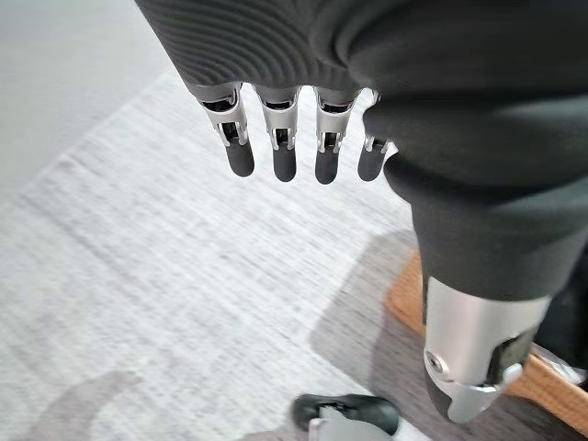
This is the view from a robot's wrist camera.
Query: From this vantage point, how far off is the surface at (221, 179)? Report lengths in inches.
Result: 28
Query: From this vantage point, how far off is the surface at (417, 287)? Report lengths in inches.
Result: 16
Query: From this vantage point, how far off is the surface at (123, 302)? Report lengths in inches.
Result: 23
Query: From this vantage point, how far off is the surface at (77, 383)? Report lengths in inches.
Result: 21
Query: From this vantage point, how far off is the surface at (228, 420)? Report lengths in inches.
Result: 20
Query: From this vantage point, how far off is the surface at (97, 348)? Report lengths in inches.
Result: 22
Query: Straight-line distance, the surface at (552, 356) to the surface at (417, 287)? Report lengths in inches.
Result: 7
